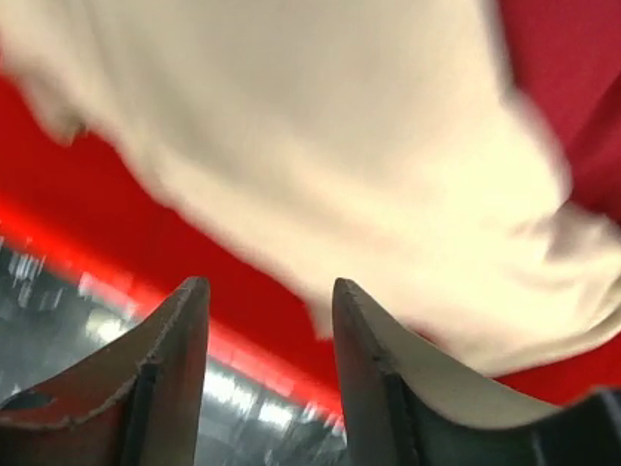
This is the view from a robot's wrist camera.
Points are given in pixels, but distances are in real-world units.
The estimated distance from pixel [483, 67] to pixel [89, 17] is 0.11 metres.
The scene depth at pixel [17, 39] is 0.18 metres.
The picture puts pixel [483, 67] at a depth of 0.15 metres.
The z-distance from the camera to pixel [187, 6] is 0.14 metres.
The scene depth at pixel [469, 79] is 0.15 metres.
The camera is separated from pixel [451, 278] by 0.20 metres.
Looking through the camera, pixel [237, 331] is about 0.24 metres away.
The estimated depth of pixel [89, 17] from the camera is 0.15 metres.
